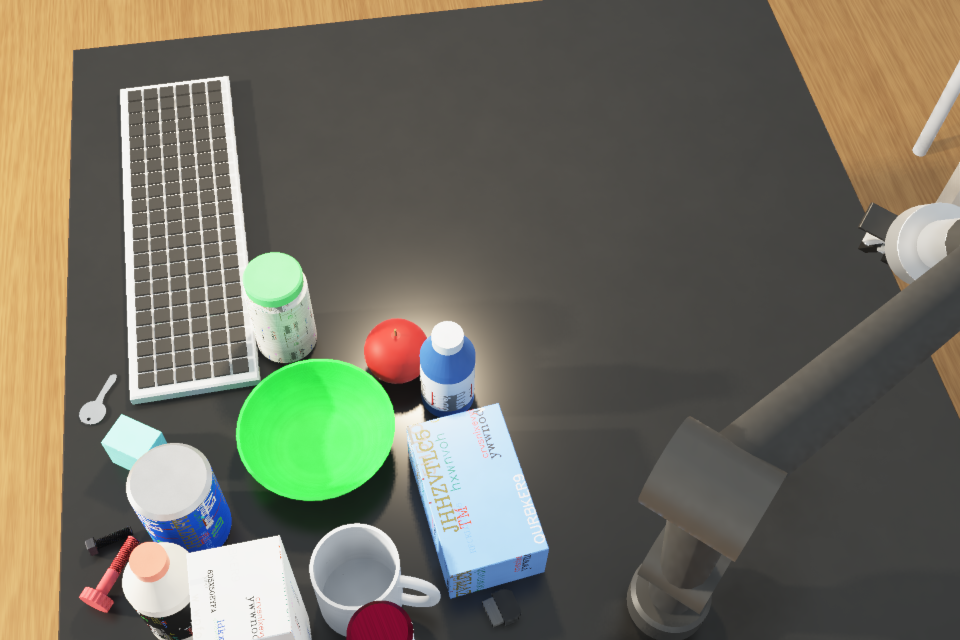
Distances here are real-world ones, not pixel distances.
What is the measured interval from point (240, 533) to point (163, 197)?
1.365ft

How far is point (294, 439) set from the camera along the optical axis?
1.100 m

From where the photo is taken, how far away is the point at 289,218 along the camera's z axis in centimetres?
125.4

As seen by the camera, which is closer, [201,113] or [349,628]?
[349,628]

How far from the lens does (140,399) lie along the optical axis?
111.4 centimetres

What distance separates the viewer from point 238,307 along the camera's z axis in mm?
1167

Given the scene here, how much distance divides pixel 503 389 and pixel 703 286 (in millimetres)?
259

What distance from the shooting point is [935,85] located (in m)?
2.376

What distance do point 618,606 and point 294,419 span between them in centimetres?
36.8

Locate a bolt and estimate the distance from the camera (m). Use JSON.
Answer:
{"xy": [109, 579], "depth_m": 1.004}

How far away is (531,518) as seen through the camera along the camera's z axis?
100.0cm

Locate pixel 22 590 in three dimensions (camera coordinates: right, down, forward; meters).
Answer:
(-0.722, 0.427, 1.739)

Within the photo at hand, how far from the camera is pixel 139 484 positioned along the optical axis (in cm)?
95.7

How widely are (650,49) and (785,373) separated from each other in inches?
19.17

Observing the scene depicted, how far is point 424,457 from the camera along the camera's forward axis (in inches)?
40.56

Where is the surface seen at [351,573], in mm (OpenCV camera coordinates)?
(-120, 236, 1028)

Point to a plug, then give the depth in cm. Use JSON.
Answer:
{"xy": [502, 608], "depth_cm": 100.8}

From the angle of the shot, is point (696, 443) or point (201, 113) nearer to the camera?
point (696, 443)

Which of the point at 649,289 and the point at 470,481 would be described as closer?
the point at 470,481
